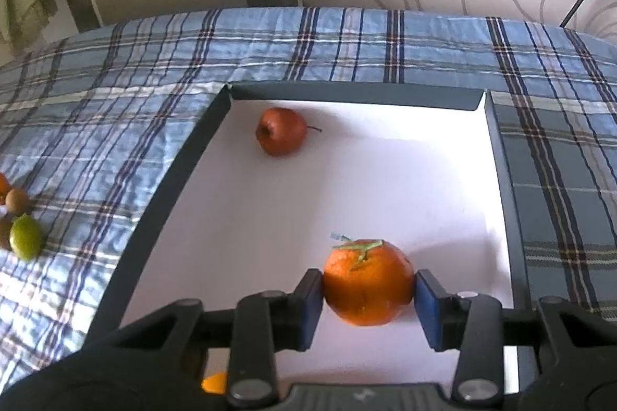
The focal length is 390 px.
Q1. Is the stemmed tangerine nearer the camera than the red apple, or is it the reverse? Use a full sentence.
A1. Depth-wise, of the stemmed tangerine and the red apple, the nearer is the stemmed tangerine.

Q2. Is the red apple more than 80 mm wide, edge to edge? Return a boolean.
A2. False

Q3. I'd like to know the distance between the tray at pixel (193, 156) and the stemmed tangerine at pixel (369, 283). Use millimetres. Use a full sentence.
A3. The stemmed tangerine lies at a distance from the tray of about 139 mm.

